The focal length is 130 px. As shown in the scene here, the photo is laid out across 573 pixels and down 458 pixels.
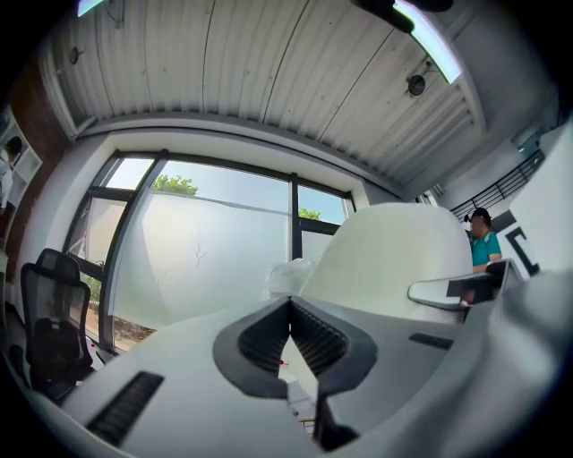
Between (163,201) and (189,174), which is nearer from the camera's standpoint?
(163,201)

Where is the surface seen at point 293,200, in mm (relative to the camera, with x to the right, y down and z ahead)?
(64, -313, 1442)

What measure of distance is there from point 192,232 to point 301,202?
1.202 metres

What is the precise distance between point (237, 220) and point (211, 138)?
92.1 centimetres

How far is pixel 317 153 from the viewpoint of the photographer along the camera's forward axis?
4.763ft

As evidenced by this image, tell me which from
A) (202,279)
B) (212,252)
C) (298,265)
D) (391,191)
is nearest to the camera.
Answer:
(298,265)

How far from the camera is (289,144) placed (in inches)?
53.46

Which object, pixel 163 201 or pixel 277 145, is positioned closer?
pixel 163 201

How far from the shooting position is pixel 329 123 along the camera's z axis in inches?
49.87

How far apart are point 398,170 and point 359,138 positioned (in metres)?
1.008

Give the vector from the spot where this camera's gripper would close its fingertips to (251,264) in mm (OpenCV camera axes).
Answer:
(-317, 245, 1005)

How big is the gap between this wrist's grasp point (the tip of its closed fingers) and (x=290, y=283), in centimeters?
44.2

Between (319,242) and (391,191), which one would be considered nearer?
(319,242)

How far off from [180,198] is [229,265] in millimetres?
829

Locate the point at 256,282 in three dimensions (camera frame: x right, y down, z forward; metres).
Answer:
(-0.257, 0.442, 1.071)

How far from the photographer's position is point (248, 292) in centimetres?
101.9

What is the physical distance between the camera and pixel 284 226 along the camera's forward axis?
53.81 inches

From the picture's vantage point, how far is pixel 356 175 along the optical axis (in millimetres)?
1693

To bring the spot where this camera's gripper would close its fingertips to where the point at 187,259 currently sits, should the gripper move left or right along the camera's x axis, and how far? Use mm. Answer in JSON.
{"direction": "left", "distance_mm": 822}

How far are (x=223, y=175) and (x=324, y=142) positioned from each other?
4.226 feet

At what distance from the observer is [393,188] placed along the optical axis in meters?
1.885

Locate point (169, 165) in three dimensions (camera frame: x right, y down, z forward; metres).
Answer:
(-1.349, -0.733, 1.172)

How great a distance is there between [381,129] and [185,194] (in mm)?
2327

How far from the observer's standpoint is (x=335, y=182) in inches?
68.40

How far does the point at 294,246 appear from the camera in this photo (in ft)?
4.060

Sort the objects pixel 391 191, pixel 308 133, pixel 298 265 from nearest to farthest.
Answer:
1. pixel 298 265
2. pixel 308 133
3. pixel 391 191

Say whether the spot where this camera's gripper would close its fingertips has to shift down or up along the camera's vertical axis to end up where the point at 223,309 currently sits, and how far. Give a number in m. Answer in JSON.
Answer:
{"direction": "down", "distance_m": 0.565}
